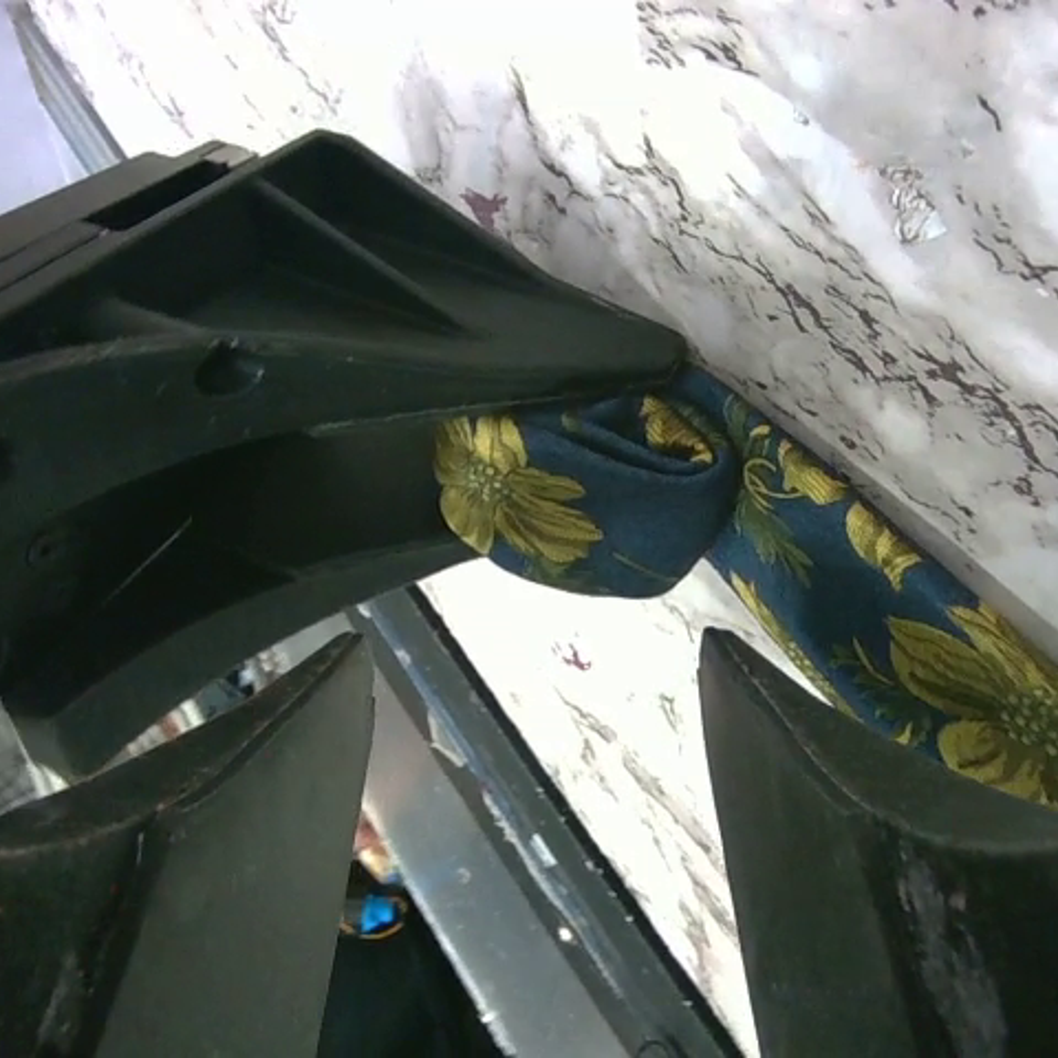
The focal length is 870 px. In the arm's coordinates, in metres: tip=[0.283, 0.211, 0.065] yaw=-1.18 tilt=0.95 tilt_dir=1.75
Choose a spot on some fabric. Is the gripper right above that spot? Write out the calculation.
Fabric: pixel (605, 497)
Going straight down, the gripper lands at: (646, 587)
Error right in the picture ≈ -0.007 m
Error up in the picture ≈ 0.019 m
Picture right, in the arm's axes = (cos(yaw), sin(yaw)) = (cos(-1.18), sin(-1.18)) = (0.381, -0.925)
Picture up, in the arm's axes = (-sin(yaw), cos(yaw)) = (0.925, 0.381)
Move = error right × picture right + error up × picture up = -0.007 × (0.381, -0.925) + 0.019 × (0.925, 0.381) = (0.015, 0.014) m
Goal = tip + move = (0.283, 0.211) + (0.015, 0.014) = (0.298, 0.225) m
Length of the move = √(0.015² + 0.014²) = 0.021 m
Lined up (within 0.02 m)? 0.021 ≥ 0.02, so no
